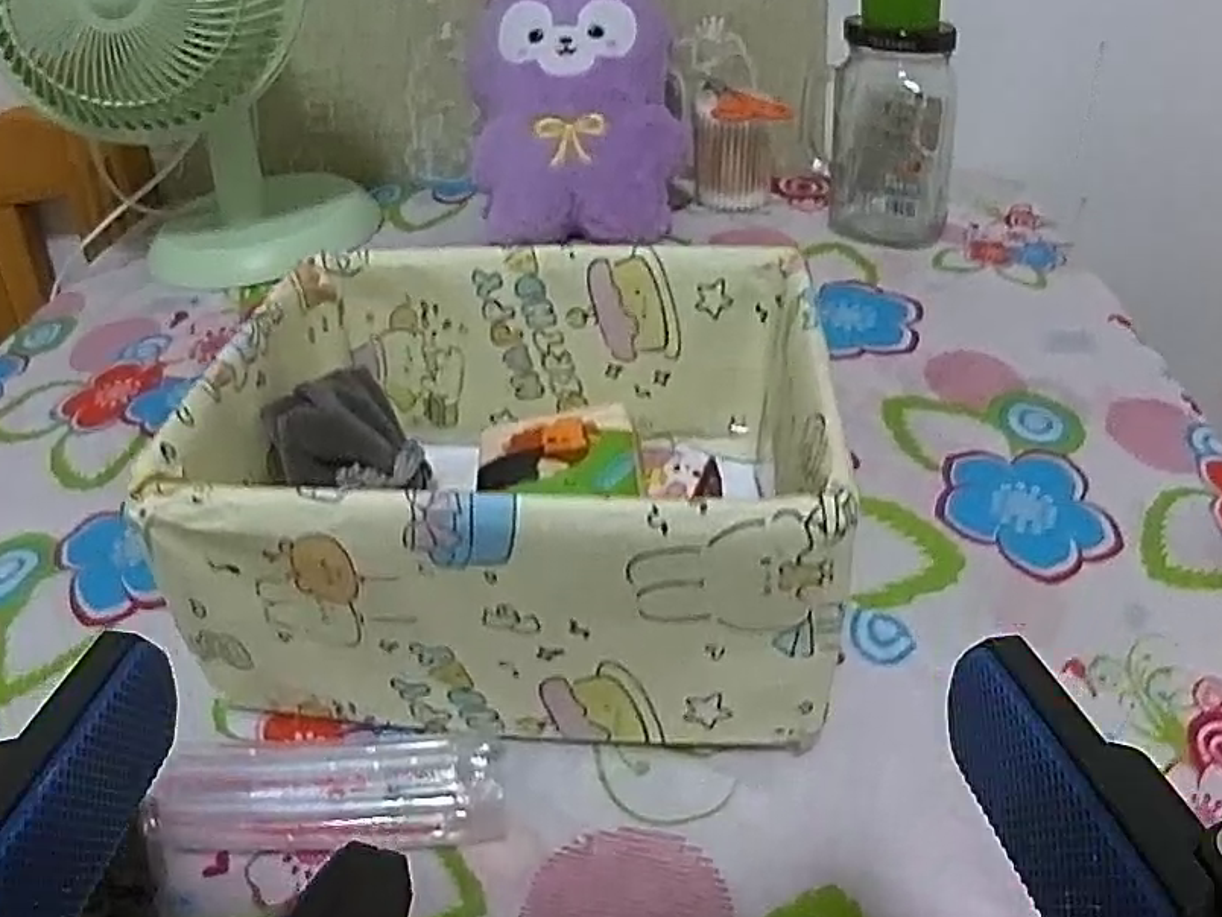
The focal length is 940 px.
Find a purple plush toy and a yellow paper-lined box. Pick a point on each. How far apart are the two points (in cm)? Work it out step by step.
Purple plush toy: pixel (579, 146), depth ≈ 56.9 cm
Yellow paper-lined box: pixel (478, 613), depth ≈ 23.9 cm
Gap in the image plane ≈ 20.7 cm
Depth gap = 56.9 − 23.9 = 33.0 cm
Total distance = √(gap in the image plane² + depth gap²) = √(20.7² + 33.0²) = 39.0 cm
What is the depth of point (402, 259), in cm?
35.7
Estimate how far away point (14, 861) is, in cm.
6.7
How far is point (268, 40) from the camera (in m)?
0.499
